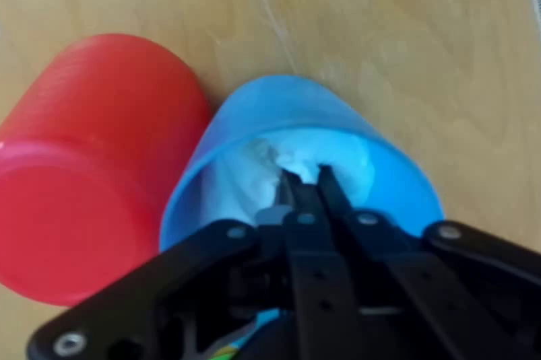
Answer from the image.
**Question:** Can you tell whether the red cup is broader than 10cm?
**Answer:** No

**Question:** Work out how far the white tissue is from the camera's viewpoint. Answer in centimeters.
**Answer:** Around 17cm

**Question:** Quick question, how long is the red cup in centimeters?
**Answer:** Around 10cm

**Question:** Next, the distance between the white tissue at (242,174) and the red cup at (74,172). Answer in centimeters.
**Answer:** Around 6cm

